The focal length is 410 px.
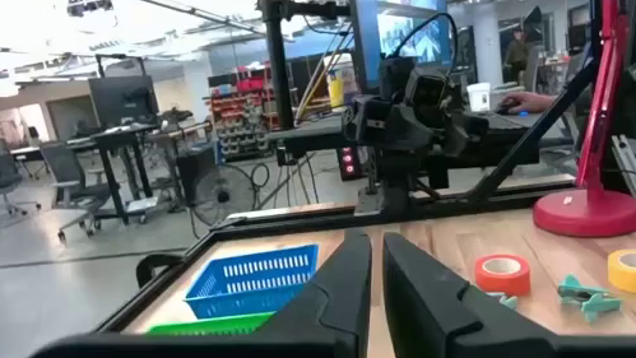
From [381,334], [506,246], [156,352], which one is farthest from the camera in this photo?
[506,246]

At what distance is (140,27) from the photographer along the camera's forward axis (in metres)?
4.700

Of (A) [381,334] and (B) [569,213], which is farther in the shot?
(B) [569,213]

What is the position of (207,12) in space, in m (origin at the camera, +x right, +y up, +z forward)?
(-1.243, 1.881, 4.685)

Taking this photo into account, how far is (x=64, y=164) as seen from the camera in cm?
370.5

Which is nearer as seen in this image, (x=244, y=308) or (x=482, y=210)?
(x=244, y=308)

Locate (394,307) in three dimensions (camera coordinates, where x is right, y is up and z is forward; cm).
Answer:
(1.7, -2.8, 8.8)

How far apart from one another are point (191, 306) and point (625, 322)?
448mm

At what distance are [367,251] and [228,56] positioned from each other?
200.66 inches

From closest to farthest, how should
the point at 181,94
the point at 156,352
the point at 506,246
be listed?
the point at 156,352 → the point at 506,246 → the point at 181,94

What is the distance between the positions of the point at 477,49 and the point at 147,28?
360.6 centimetres

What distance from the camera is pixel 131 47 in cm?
480.9

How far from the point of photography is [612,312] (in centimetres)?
39.3

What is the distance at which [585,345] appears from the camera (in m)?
0.034

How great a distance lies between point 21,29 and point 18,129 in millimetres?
1105

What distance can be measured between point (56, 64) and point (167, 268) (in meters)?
5.155

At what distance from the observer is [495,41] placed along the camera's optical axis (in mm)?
4060

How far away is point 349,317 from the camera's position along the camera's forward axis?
6.3cm

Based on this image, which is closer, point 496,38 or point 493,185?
point 493,185

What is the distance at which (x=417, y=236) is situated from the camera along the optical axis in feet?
2.157

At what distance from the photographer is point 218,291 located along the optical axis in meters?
0.533

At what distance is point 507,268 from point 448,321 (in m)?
0.483

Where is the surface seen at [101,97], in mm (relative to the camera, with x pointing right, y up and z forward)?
(-1809, 684, 3521)
